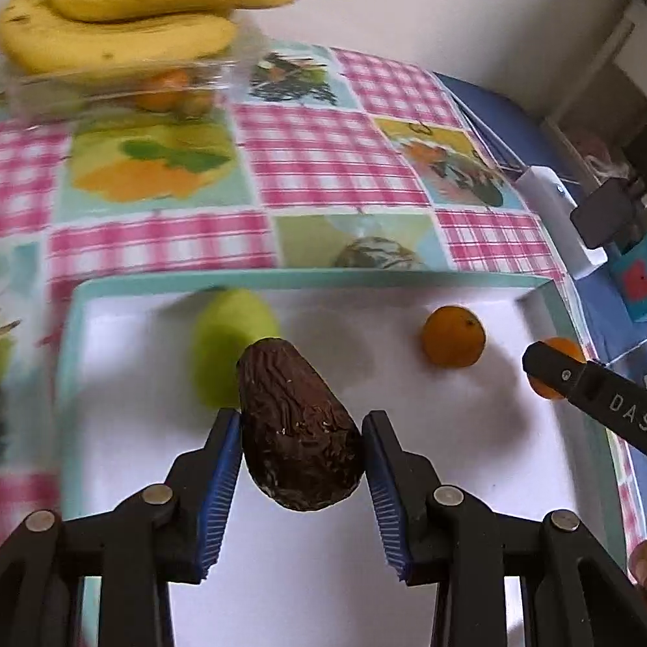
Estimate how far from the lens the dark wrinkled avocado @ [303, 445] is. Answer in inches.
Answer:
~4.0 inches
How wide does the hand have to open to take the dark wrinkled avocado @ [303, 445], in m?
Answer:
~0.032 metres
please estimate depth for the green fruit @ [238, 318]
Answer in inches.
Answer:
~6.3 inches
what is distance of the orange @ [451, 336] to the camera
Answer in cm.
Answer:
~19.6 centimetres
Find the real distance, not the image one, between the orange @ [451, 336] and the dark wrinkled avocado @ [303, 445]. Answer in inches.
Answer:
~4.9 inches
